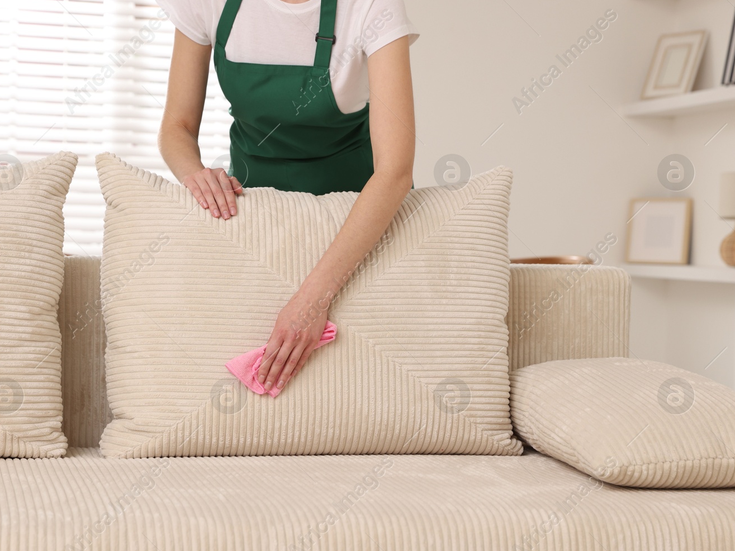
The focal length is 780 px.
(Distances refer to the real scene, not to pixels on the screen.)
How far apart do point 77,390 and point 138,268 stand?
0.28 metres

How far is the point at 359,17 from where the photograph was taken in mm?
1415

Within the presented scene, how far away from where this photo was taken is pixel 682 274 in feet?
10.1

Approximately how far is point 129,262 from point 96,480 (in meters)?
0.35

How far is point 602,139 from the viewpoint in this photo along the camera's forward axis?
3.35 meters

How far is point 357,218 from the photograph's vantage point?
123 cm

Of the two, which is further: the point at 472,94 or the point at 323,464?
the point at 472,94

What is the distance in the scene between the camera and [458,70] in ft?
10.4

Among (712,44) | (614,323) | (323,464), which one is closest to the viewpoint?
(323,464)

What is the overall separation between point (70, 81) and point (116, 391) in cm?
213

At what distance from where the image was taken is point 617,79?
334 centimetres

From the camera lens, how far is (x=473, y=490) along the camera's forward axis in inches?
40.6

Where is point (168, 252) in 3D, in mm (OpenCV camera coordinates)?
(-308, -36, 1196)

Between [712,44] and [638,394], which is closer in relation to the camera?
[638,394]

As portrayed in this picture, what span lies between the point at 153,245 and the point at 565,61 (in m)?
2.52

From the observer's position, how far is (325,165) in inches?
65.9

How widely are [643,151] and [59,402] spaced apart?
284 centimetres

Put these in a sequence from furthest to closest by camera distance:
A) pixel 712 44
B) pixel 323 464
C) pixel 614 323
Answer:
1. pixel 712 44
2. pixel 614 323
3. pixel 323 464

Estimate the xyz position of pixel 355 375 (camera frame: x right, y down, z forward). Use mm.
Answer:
(-18, 154, 1196)

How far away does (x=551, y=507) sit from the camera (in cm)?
98

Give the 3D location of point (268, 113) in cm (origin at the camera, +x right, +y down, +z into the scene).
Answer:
(-20, -32, 154)

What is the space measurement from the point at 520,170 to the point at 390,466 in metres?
2.32

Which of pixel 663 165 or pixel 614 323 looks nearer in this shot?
pixel 614 323
